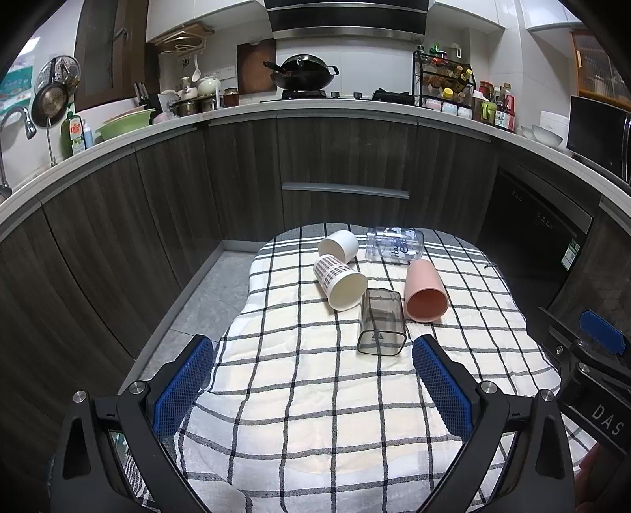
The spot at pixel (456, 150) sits 835 millimeters from the camera.
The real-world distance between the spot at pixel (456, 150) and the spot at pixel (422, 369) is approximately 1095 millimeters.
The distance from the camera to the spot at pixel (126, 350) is 662 millimeters.
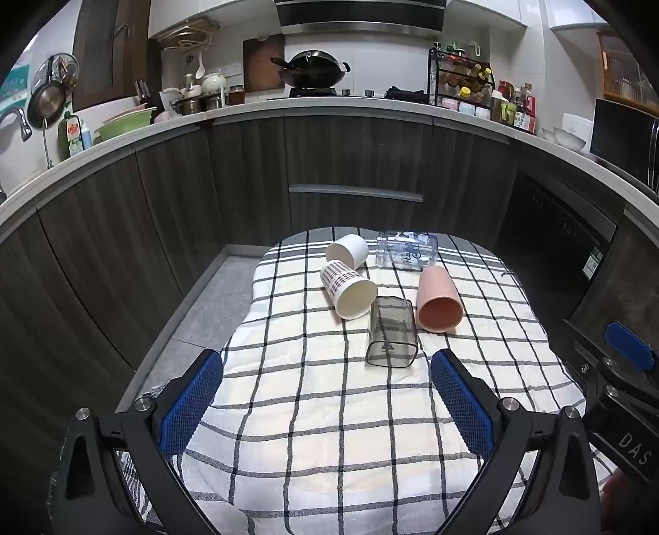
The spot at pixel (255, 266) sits 1358 millimeters from the camera.
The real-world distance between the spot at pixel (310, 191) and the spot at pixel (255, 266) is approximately 530 millimeters.
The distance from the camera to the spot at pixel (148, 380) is 768 millimeters.
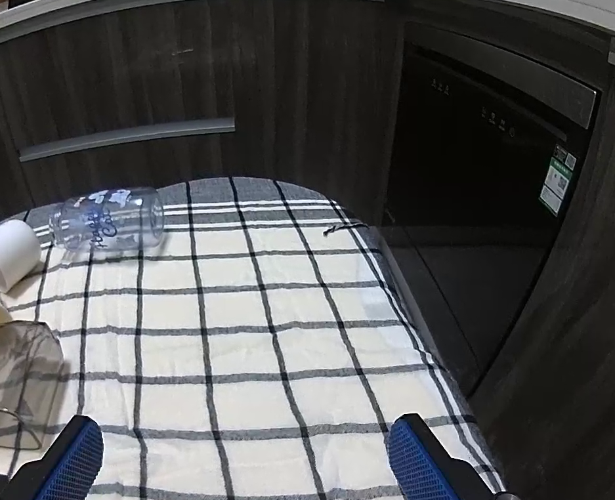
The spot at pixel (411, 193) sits 972 millimeters from the camera.
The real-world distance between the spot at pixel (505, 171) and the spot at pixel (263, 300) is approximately 447 millimeters.
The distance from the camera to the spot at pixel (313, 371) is 315 millimeters.
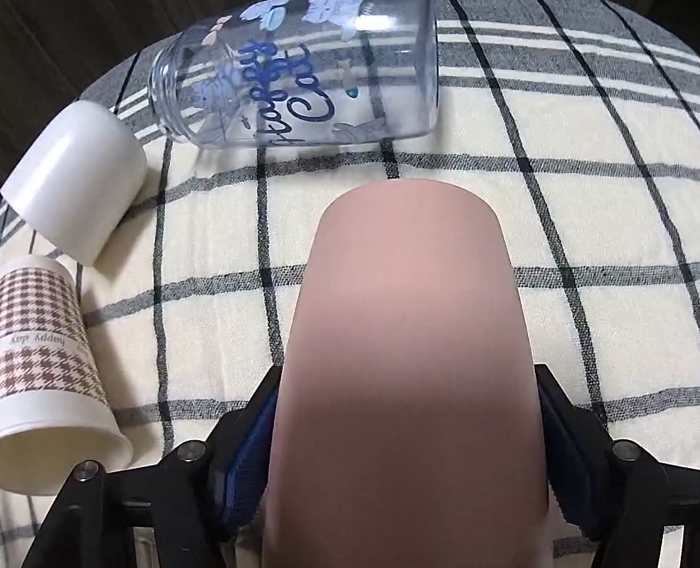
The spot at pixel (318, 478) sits 73 millimeters from the camera.
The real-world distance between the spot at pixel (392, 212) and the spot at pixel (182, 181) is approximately 141 millimeters.
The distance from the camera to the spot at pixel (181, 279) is 171 millimeters.
